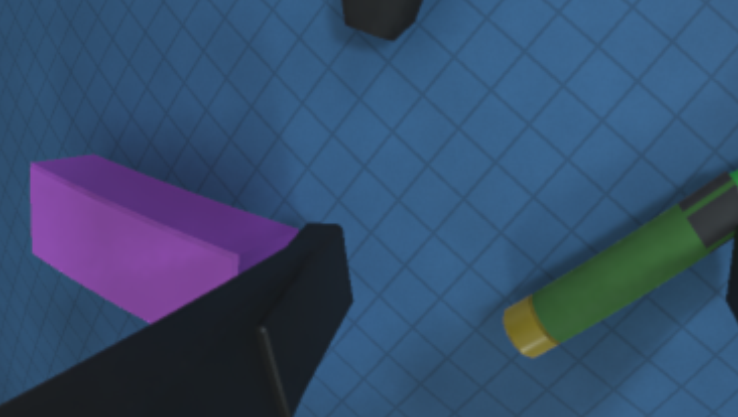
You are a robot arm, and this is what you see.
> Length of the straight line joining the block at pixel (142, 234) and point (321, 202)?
Roughly 49 millimetres
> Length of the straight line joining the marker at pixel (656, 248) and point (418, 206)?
Roughly 58 millimetres
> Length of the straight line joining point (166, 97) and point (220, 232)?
Roughly 53 millimetres
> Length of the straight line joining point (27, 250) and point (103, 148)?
Roughly 77 millimetres
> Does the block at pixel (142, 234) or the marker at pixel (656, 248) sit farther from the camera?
The block
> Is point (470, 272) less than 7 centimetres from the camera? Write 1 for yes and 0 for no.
0
